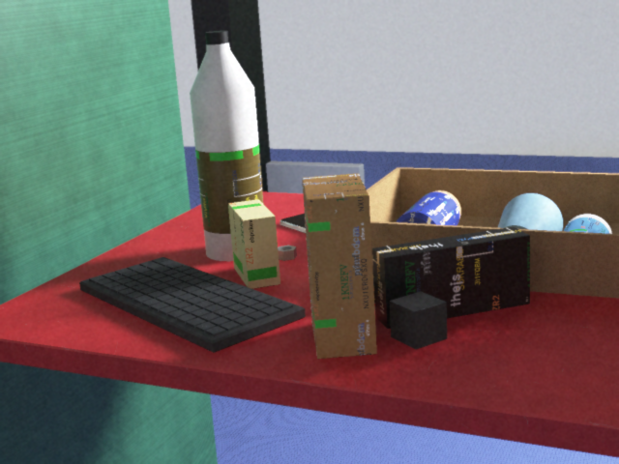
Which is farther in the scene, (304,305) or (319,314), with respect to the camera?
(304,305)

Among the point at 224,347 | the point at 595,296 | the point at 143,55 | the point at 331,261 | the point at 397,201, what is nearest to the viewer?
the point at 331,261

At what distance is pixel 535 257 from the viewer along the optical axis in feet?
3.52

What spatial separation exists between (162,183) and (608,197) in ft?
2.54

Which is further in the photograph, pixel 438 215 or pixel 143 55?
pixel 143 55

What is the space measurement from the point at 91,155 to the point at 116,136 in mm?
73

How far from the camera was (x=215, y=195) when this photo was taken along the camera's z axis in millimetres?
1252

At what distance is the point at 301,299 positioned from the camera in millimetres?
1113

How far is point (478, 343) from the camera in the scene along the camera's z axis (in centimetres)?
95.4

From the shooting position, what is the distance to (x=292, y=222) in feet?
4.63

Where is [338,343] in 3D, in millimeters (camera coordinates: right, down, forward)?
(30, 115, 939)

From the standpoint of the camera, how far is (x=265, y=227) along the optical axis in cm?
114.3

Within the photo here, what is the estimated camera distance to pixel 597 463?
7.403ft

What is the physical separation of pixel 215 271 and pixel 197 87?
24.8 centimetres

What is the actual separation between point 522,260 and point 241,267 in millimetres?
365

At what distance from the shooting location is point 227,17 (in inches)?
145.14

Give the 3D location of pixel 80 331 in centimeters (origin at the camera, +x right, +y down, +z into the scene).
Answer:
(-26.6, 11.5, 106.1)
